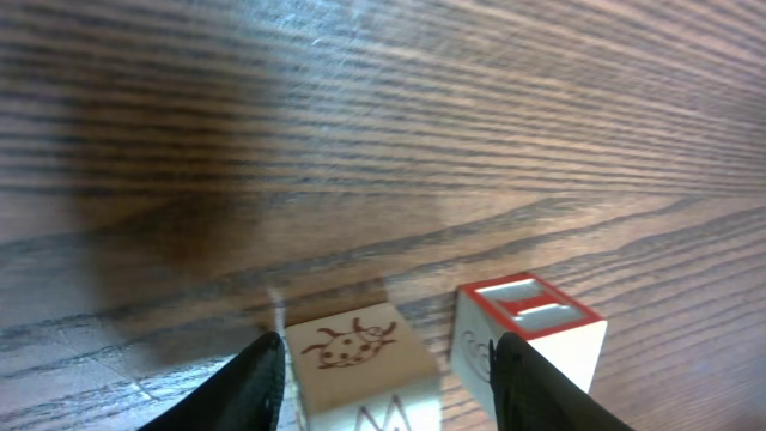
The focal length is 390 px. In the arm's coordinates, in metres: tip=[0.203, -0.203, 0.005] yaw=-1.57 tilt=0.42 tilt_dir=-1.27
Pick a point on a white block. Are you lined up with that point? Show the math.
White block: at (368, 377)
Where the gripper would land: (381, 353)
Gap right in the image ≈ -0.007 m
Gap up in the image ≈ 0.003 m
Image right, in the arm's axes = (cos(yaw), sin(yaw)) = (cos(-1.57), sin(-1.57)) = (0.001, -1.000)
Image up, in the arm's axes = (-sin(yaw), cos(yaw)) = (1.000, 0.001)
Move = gap right × image right + gap up × image up = -0.007 × (0.001, -1.000) + 0.003 × (1.000, 0.001) = (0.003, 0.007) m
Goal = tip + move = (0.203, -0.203) + (0.003, 0.007) = (0.206, -0.196) m
Distance to move = √(0.003² + 0.007²) = 0.008 m
Lined up (within 0.02 m)? 0.008 < 0.02, so yes
